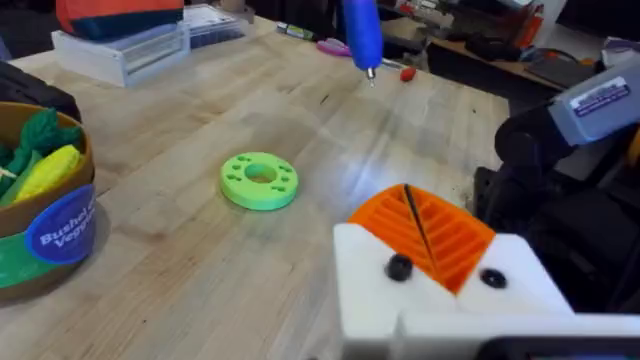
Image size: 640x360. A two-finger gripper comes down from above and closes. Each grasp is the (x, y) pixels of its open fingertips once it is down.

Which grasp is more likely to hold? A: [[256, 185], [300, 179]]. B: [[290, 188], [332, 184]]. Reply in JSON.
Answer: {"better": "A", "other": "finger_hits_object"}

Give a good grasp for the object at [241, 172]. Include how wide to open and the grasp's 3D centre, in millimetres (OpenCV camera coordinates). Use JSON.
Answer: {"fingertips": [[229, 205], [300, 187]], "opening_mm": 90, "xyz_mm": [-57, 14, 413]}

